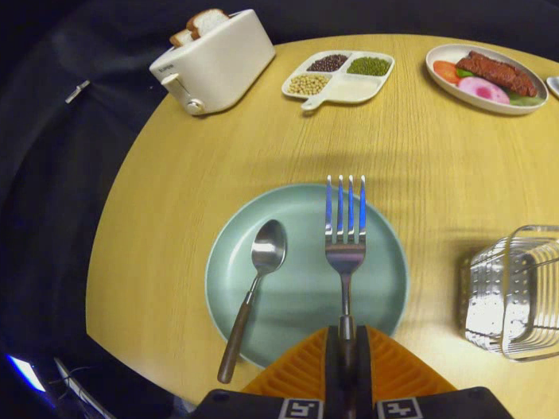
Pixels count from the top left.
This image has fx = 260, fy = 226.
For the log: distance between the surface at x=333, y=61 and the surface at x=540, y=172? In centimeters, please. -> The straight-line distance between the surface at x=333, y=61 and the surface at x=540, y=172 is 38.7 cm.
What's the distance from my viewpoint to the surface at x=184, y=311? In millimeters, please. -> Seen from the camera, the surface at x=184, y=311 lies at a depth of 295 mm.
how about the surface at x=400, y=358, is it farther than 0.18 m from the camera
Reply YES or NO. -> NO
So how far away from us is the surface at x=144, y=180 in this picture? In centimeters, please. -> The surface at x=144, y=180 appears at a camera distance of 45.9 cm.
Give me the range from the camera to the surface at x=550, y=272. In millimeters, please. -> The surface at x=550, y=272 has a depth from the camera of 130 mm.
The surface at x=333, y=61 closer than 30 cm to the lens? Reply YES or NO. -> NO
